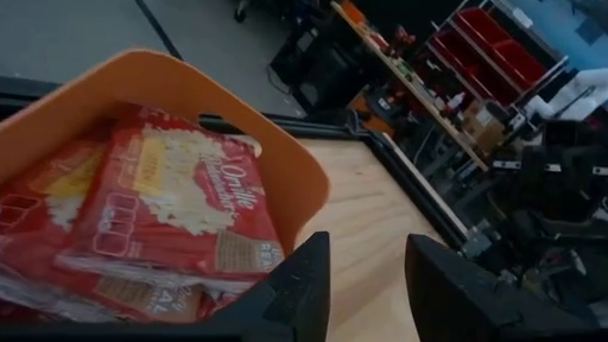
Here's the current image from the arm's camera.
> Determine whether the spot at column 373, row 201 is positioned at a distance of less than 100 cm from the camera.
Yes.
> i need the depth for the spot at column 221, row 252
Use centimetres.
20.5 cm.
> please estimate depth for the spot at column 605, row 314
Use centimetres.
327.1 cm.
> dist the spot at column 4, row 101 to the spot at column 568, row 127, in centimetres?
67.4 cm.
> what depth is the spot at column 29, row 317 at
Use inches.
6.1 in.
